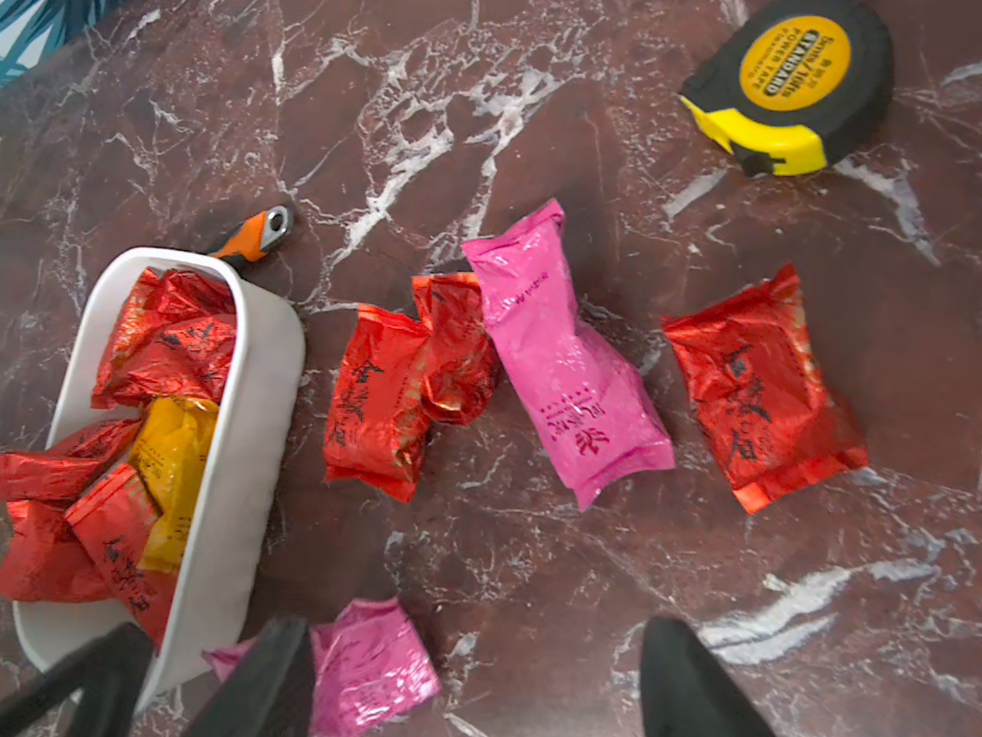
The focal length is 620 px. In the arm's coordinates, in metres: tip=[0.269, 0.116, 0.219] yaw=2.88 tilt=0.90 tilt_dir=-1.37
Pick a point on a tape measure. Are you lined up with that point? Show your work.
Tape measure: pixel (790, 76)
Spot straight below the gripper: (708, 560)
Offset right in the image: about 0.058 m
Offset up in the image: about 0.179 m
Image right, in the arm's axes = (cos(yaw), sin(yaw)) = (cos(2.88), sin(2.88)) = (-0.966, 0.259)
Image up, in the arm's axes = (-sin(yaw), cos(yaw)) = (-0.259, -0.966)
Move = offset right * image right + offset up * image up = 0.058 * (-0.966, 0.259) + 0.179 * (-0.259, -0.966) = (-0.102, -0.158) m
Target = tip + move = (0.269, 0.116) + (-0.102, -0.158) = (0.167, -0.042) m
Length of the move = sqrt((-0.102)^2 + (-0.158)^2) = 0.188 m
Lined up (within 0.02 m)? 0.188 >= 0.02, so no
